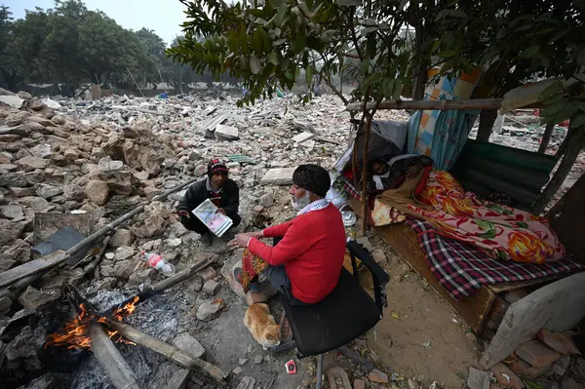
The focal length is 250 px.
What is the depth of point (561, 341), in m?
2.076
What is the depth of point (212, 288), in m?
2.795
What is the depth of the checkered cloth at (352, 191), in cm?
398.8
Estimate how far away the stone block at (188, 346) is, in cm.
214.8
